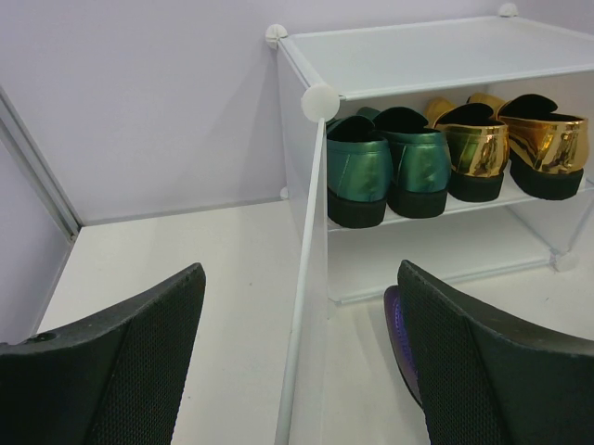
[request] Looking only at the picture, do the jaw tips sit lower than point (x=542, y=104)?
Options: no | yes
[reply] yes
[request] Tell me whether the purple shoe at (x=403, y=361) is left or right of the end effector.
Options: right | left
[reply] right
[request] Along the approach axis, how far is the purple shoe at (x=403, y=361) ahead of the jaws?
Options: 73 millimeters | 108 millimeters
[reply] 73 millimeters
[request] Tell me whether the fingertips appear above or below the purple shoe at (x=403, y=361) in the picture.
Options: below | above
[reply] above
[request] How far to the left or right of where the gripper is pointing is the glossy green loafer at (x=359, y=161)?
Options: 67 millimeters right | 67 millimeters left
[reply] 67 millimeters right
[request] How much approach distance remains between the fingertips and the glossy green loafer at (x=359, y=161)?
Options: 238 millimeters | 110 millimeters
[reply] 238 millimeters
